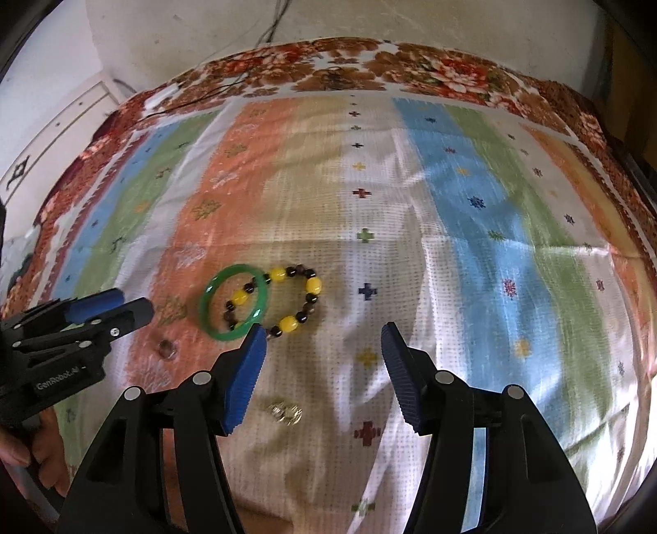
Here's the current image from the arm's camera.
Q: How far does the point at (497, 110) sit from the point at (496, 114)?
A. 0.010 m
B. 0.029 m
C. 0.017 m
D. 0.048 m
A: D. 0.048 m
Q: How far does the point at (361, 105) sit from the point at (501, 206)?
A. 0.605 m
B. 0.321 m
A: B. 0.321 m
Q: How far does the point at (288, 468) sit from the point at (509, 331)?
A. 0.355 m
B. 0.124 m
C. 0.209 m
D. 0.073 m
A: C. 0.209 m
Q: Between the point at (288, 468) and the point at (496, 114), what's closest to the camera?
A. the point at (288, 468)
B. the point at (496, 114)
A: A. the point at (288, 468)
